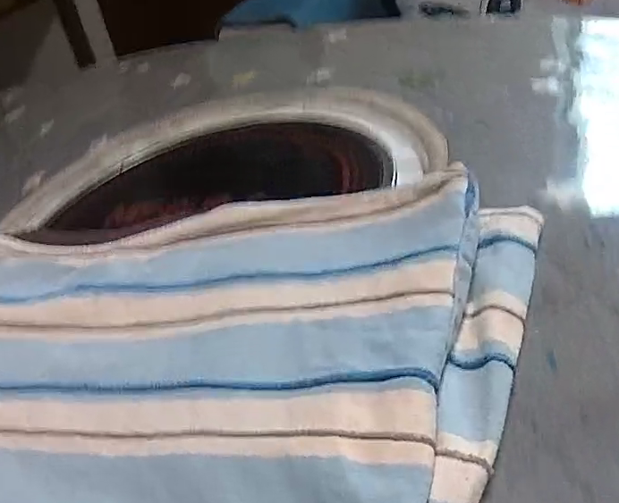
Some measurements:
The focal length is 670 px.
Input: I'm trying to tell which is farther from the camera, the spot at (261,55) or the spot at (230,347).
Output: The spot at (261,55).
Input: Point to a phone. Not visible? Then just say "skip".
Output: skip
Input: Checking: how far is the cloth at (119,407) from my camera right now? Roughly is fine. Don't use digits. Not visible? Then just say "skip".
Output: Two hundred twenty-one millimetres.
